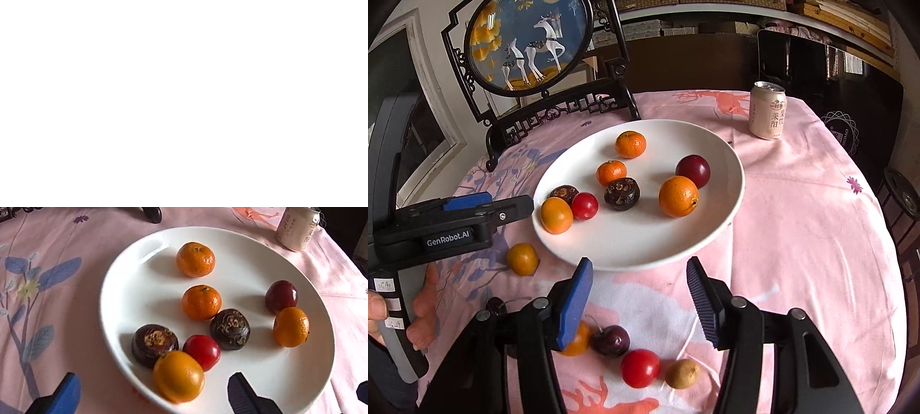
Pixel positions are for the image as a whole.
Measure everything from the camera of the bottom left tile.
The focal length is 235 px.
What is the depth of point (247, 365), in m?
0.208
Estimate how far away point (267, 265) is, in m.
0.284
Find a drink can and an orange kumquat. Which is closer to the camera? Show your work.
Drink can: pixel (299, 223), depth: about 31.4 cm
Orange kumquat: pixel (178, 376), depth: about 15.8 cm
Depths: 15.8 < 31.4
Closer to the camera: orange kumquat
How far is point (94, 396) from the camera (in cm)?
18.3
